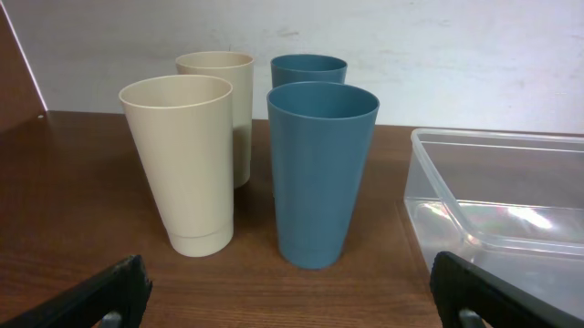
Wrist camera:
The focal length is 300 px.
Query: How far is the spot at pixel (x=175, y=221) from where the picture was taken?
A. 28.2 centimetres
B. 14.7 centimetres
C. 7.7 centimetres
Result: A
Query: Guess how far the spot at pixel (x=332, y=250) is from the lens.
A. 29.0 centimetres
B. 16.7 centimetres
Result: A
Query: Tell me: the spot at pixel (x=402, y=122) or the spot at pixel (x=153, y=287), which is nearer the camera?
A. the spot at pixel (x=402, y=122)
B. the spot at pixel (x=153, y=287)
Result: B
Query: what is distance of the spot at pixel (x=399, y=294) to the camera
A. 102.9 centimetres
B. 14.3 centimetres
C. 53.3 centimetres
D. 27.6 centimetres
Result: D
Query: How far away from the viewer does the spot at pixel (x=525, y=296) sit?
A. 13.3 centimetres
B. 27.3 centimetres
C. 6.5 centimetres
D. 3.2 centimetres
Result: C
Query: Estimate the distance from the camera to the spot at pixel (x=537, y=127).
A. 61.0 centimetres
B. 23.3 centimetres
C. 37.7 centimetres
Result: A
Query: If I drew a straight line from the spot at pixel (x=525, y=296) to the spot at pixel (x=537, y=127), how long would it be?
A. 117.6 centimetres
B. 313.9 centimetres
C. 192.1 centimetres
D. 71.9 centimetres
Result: D
